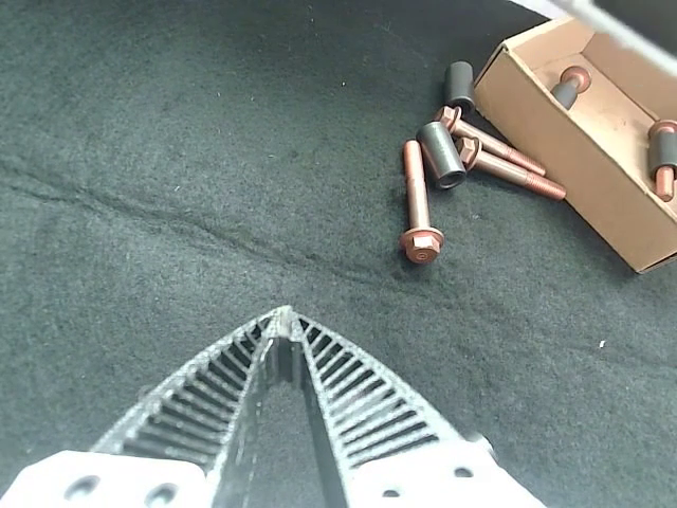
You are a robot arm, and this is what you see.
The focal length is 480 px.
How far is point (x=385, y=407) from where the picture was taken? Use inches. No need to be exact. About 4 inches from the camera.
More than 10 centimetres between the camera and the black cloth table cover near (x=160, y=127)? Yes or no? Yes
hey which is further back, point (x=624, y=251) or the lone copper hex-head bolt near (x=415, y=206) Point (x=624, y=251) is further away.
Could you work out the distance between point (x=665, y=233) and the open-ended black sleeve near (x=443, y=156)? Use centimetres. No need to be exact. Looks like 12 centimetres.
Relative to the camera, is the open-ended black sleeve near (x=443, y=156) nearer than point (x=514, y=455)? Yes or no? No
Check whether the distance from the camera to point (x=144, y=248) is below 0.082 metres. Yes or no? No
